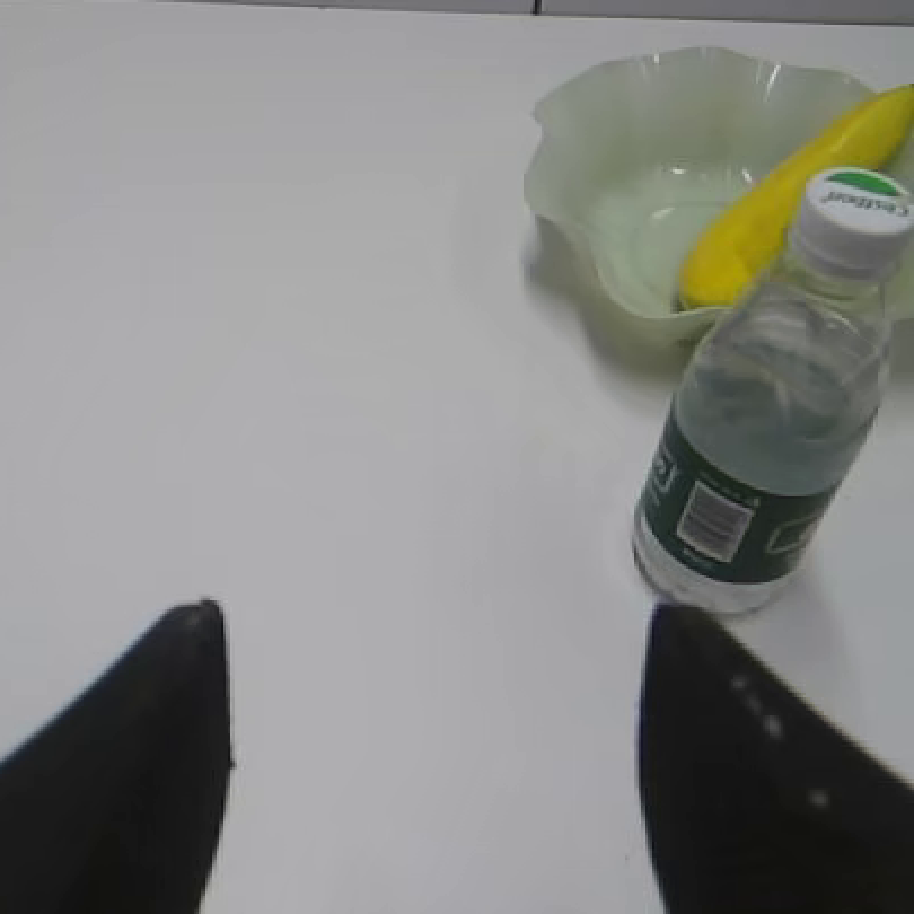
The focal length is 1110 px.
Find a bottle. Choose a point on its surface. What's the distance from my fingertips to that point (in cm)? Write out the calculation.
Where the fingertips would meet: pixel (434, 713), depth ≈ 12.0 cm
Bottle: pixel (777, 402), depth ≈ 33.4 cm
Forward = object depth - fingertip depth = 33.4 - 12.0 = 21.4 cm
Right of the fingertips ≈ 10.8 cm
Down from the fingertips ≈ -3.0 cm
Total distance = √(forward² + right² + down²) = √(21.4² + 10.8² + (-3.0)²) = 24.2 cm
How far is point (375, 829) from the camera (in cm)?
35.1
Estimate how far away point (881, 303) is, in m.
0.324
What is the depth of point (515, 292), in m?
0.526
